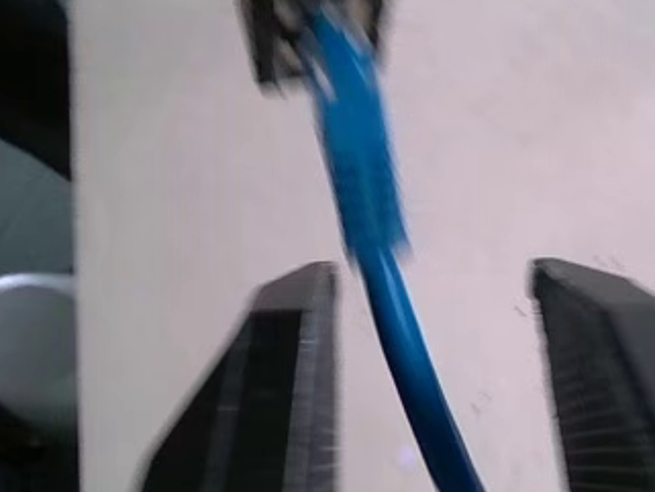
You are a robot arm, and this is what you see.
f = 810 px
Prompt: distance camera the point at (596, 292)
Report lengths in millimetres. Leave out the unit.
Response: 83

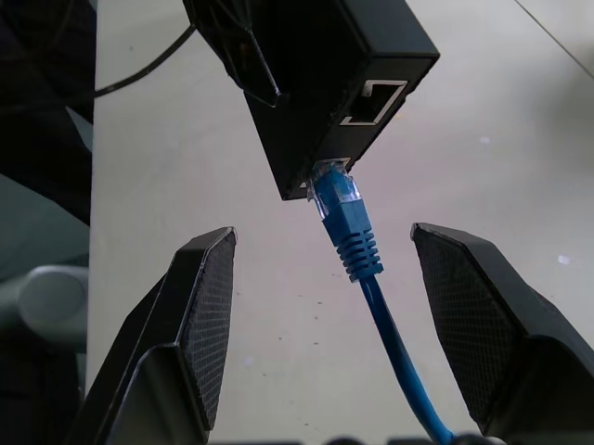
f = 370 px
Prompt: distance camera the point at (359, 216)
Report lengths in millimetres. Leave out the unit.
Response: 93

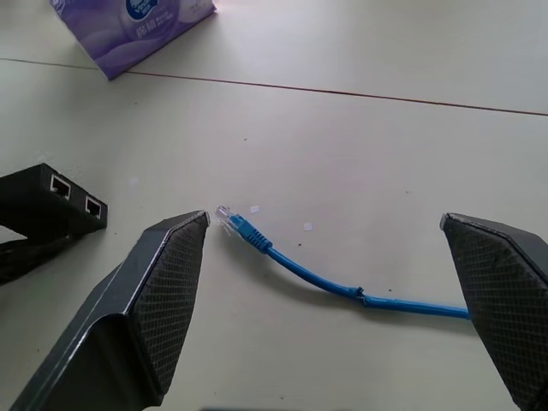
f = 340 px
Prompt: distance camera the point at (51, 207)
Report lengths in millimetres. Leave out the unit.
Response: 190

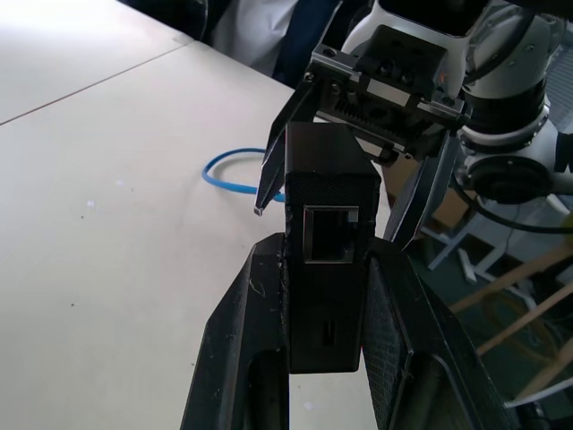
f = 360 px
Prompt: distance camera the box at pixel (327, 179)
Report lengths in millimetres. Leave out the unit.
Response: 78

